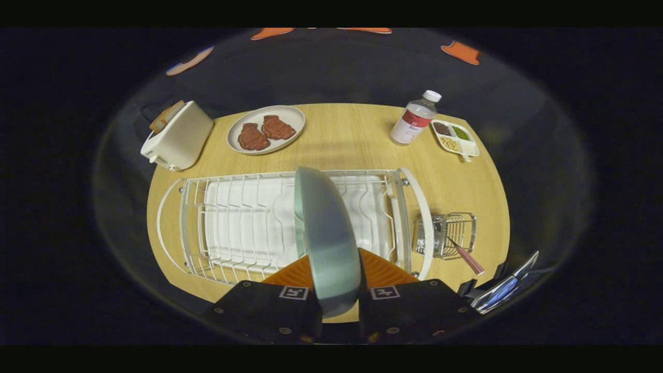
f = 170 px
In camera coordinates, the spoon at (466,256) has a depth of 197 millimetres.
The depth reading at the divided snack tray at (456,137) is 359 millimetres.
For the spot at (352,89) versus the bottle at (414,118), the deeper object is the spot at (352,89).
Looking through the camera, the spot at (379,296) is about 66 millimetres away.
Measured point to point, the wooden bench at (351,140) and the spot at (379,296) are 349 millimetres apart.
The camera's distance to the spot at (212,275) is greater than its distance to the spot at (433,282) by 179 millimetres.
